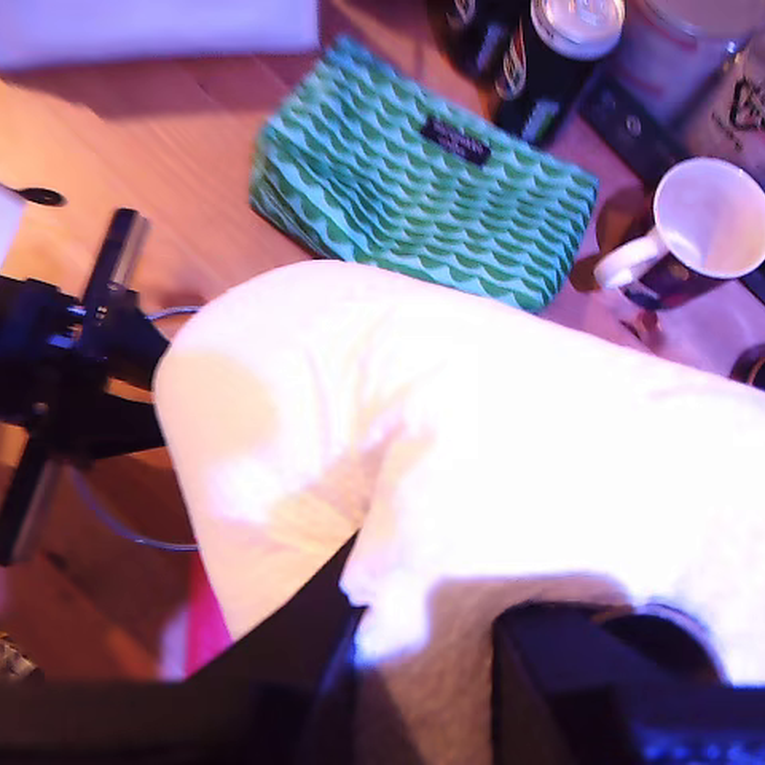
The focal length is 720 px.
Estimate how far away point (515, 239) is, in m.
0.475
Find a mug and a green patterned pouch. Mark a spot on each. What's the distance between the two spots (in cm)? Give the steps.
Mug: pixel (711, 235), depth ≈ 46.2 cm
Green patterned pouch: pixel (375, 171), depth ≈ 50.0 cm
Offset in the image plane ≈ 22.3 cm
Depth offset = 50.0 - 46.2 = 3.8 cm
Total distance = √(offset in the image plane² + depth offset²) = √(22.3² + 3.8²) = 22.6 cm
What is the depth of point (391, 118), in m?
0.512
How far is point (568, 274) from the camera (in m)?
0.489
